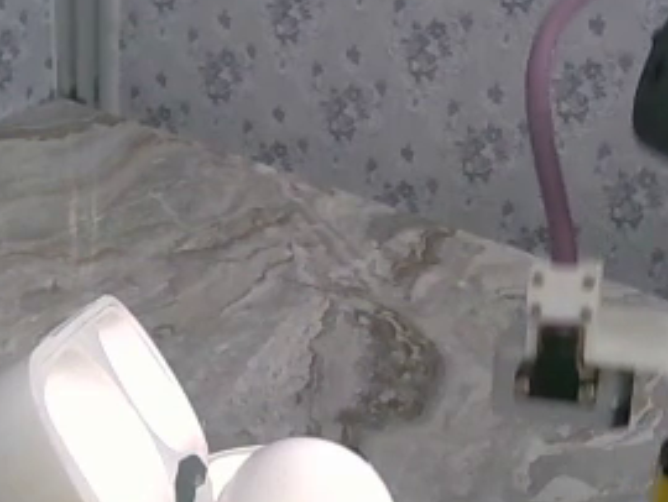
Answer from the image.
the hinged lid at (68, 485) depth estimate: 7cm.
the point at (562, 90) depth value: 73cm.
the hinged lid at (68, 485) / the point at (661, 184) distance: 71cm.
